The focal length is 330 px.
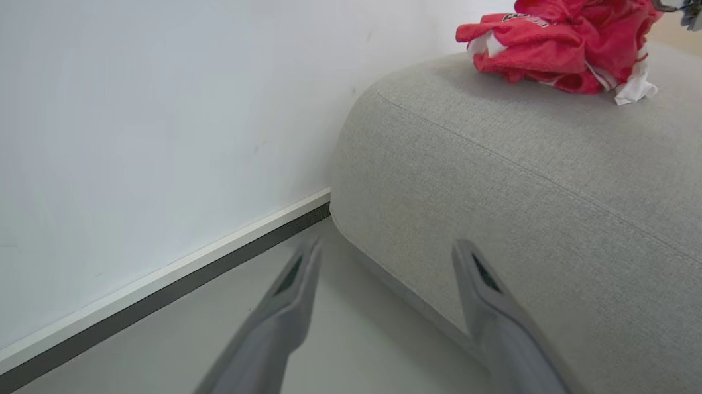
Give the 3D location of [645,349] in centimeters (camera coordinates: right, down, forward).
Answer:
(25.0, 12.9, 23.8)

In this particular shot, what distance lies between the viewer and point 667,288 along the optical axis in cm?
22.7

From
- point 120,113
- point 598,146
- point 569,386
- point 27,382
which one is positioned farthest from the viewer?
point 27,382

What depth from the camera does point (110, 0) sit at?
0.309 m

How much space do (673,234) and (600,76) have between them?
0.196 m

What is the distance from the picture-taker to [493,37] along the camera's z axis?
1.107 feet

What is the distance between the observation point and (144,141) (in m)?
0.387

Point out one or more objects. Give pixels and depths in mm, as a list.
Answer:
- red clothing (563, 37): 311 mm
- seat (550, 203): 282 mm

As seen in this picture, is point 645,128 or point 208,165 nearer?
point 645,128

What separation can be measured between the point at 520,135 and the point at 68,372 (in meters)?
0.632

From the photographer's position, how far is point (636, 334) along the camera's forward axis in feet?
0.792

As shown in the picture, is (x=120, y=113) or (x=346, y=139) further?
(x=346, y=139)

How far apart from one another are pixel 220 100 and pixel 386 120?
0.686 feet

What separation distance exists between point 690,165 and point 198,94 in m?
0.523

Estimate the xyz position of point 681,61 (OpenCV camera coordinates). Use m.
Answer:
(0.535, -0.225, 0.480)

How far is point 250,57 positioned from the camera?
0.427 metres

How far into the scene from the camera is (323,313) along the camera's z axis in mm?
523

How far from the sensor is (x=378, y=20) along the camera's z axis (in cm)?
54.2
